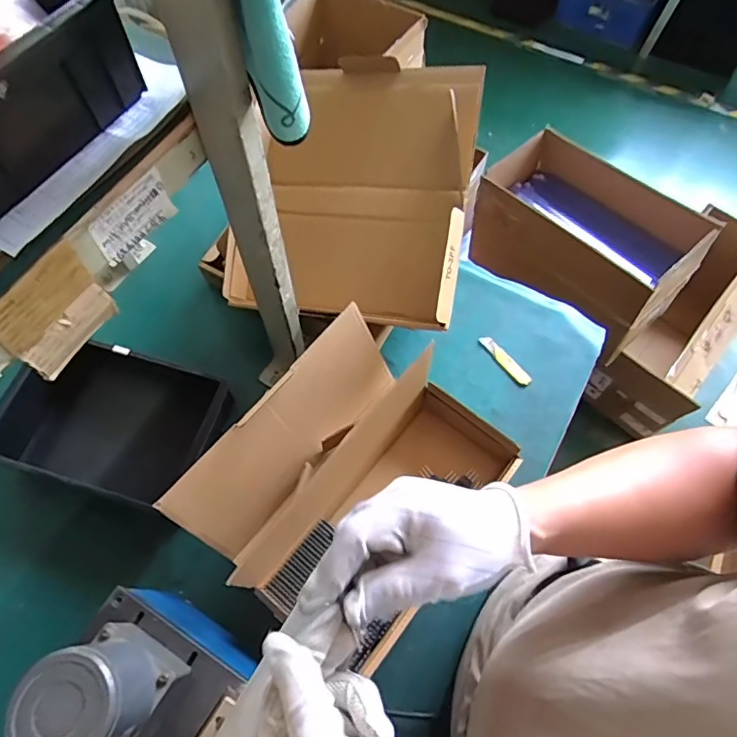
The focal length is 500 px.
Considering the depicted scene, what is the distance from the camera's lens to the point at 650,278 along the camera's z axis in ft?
3.830

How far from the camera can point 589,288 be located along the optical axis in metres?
1.190

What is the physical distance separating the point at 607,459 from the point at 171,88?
0.460 metres

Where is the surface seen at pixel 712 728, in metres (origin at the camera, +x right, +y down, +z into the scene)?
(0.156, 0.162, 0.228)

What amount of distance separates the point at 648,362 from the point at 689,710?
171.2 centimetres

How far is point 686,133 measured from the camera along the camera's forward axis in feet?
7.273

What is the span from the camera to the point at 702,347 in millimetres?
1438

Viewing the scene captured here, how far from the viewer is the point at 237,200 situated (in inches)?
19.31

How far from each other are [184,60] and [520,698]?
1.731 feet

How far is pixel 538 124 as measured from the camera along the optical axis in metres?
2.211

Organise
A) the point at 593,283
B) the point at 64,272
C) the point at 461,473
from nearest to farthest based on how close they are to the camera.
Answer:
the point at 64,272 < the point at 461,473 < the point at 593,283

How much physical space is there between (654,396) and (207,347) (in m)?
1.148

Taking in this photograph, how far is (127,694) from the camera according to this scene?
41.4 cm

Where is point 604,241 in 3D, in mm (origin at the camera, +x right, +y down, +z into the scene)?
(591, -319, 1265)

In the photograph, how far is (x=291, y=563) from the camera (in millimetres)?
606

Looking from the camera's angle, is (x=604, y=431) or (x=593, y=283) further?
(x=604, y=431)

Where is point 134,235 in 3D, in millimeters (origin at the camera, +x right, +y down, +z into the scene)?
(-202, -114, 435)

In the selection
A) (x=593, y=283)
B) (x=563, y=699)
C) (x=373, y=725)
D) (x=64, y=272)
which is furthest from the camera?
(x=593, y=283)

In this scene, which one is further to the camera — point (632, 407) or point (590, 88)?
point (590, 88)

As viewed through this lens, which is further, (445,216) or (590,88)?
(590,88)

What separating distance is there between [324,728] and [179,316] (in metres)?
0.761

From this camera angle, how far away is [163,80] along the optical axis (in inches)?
16.51

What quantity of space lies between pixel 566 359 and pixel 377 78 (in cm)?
52.0
